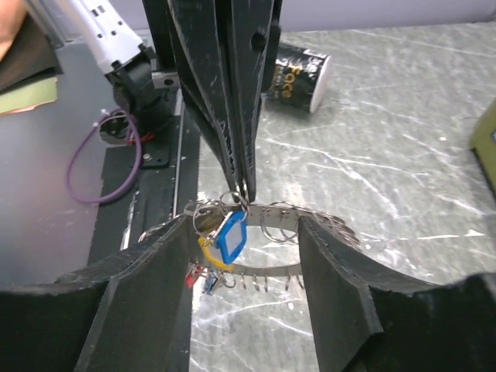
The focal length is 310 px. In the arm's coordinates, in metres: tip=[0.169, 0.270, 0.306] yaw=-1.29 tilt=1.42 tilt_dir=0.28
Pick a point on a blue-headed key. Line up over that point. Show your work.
Blue-headed key: at (231, 239)
Spot straight below the gripper: (255, 313)
Offset right in the image ≈ -0.008 m
Offset up in the image ≈ 0.000 m
Image right, in the arm's axes = (cos(yaw), sin(yaw)) = (cos(-1.29), sin(-1.29)) = (0.277, -0.961)
Image up, in the arm's axes = (-sin(yaw), cos(yaw)) = (0.961, 0.277)
Move = offset right × image right + offset up × image up = -0.008 × (0.277, -0.961) + 0.000 × (0.961, 0.277) = (-0.002, 0.008) m
New position = tip + move = (0.169, 0.270) + (-0.002, 0.008) = (0.167, 0.278) m
Distance to move = √((-0.002)² + 0.008²) = 0.008 m
Already lined up (within 0.02 m)? 0.008 < 0.02, so yes
